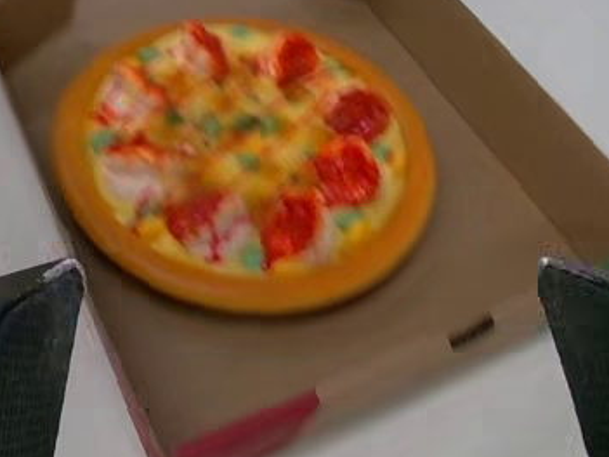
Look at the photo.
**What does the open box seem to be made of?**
Brown cardboard

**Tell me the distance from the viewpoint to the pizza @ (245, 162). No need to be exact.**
288 mm

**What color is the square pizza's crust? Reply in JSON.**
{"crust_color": "orange", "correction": "the pizza is round, not square"}

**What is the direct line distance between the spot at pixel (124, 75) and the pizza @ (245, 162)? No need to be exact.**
70 mm

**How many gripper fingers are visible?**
Two

